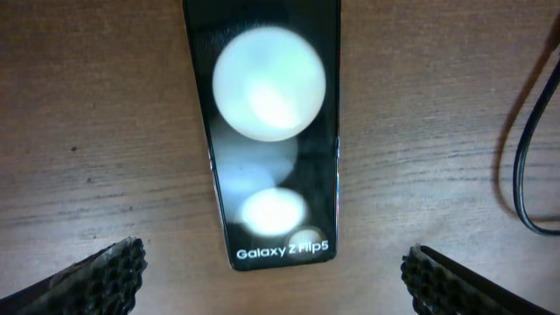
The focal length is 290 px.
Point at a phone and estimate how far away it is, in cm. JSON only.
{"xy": [265, 42], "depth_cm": 13.4}
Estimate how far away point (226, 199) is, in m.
0.17
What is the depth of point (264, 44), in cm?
13.4
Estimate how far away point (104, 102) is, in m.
0.15
